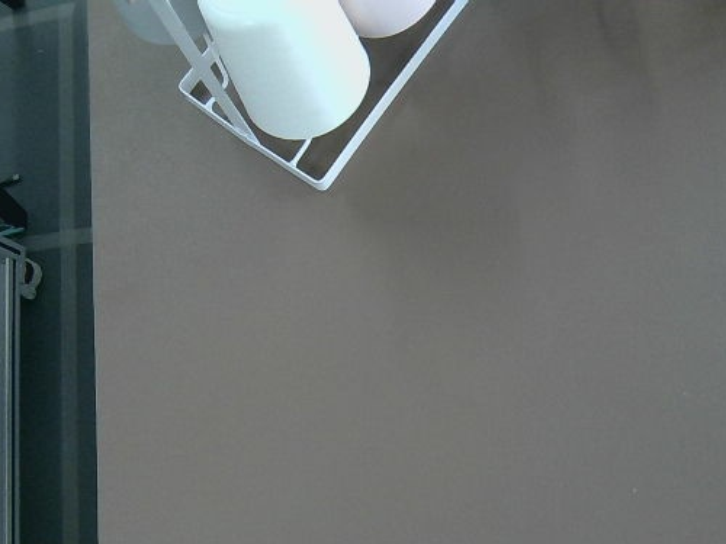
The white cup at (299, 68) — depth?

34.8 centimeters from the camera.

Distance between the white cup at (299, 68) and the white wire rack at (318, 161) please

About 11.2 centimeters.

